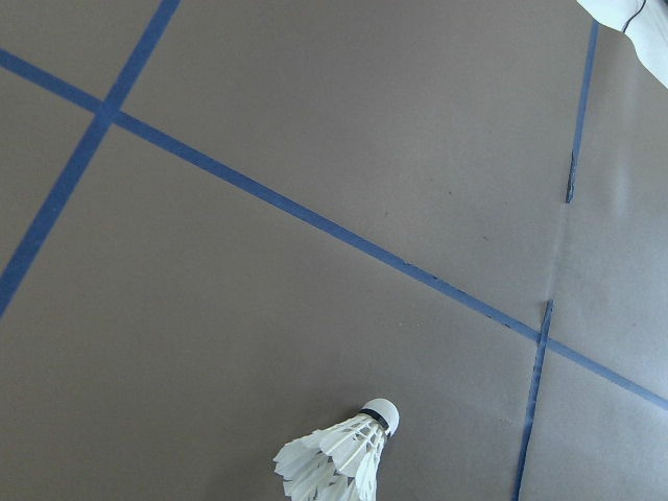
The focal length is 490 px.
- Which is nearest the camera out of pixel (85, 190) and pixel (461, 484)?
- pixel (85, 190)
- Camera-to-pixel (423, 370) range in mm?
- 385 millimetres
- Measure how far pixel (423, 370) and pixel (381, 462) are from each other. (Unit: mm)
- 76 millimetres
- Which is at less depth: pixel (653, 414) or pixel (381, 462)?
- pixel (381, 462)
